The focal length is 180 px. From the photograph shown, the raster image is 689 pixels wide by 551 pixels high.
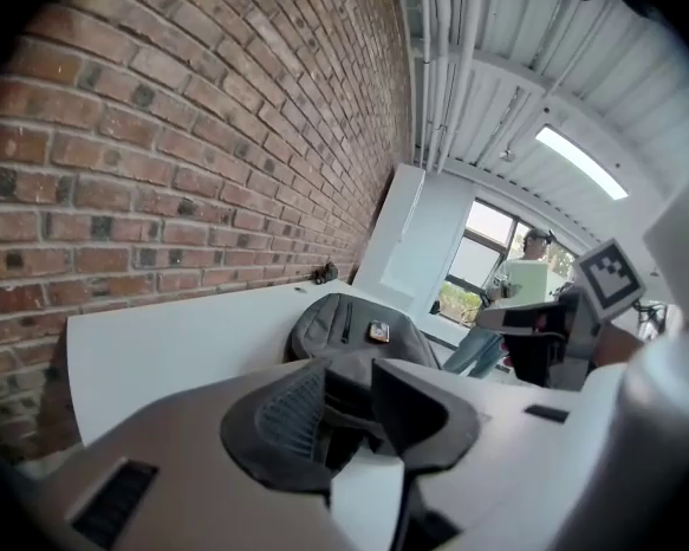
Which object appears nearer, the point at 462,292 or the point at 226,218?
the point at 226,218

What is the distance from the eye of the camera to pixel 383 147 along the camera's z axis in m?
1.156

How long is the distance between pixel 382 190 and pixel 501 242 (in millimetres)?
2572

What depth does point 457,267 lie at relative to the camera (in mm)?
2802

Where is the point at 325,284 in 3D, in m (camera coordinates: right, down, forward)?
(-0.109, 0.051, 1.020)

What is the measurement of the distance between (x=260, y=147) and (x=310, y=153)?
22.8 cm

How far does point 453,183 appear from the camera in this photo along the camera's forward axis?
96.06 inches

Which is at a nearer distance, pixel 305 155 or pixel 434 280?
pixel 305 155

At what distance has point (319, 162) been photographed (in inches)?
25.37

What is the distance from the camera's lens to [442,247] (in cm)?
259.7

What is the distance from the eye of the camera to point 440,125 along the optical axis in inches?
56.35

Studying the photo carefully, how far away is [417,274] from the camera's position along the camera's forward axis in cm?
273.3

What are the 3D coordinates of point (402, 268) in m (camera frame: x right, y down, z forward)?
(0.926, -0.103, 2.777)

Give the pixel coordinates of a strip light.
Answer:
[579, 162]

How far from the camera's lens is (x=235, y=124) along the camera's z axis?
11.94 inches

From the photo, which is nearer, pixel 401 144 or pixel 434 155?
pixel 401 144

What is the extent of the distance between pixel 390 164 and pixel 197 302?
69.88 inches

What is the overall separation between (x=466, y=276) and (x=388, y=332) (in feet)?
10.320
